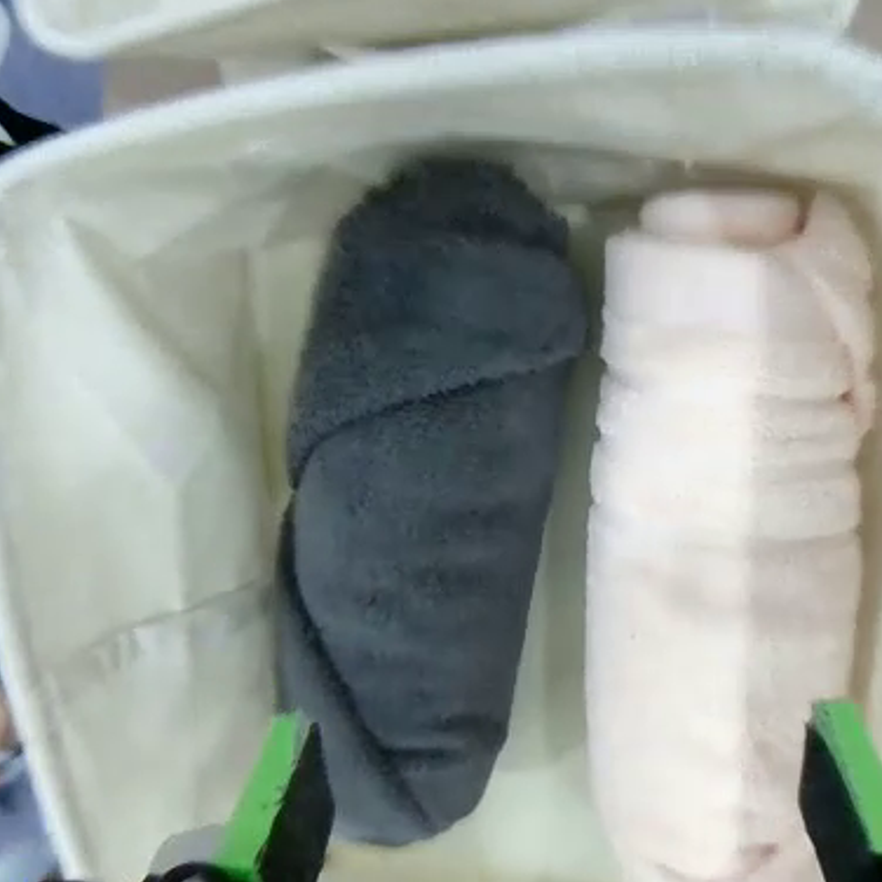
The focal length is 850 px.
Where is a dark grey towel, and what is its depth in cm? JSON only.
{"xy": [428, 482], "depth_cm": 21.9}
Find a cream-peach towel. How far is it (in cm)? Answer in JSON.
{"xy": [728, 524], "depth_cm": 20.9}
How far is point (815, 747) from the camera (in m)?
0.12
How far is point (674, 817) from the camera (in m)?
0.23
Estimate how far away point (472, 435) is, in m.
0.21
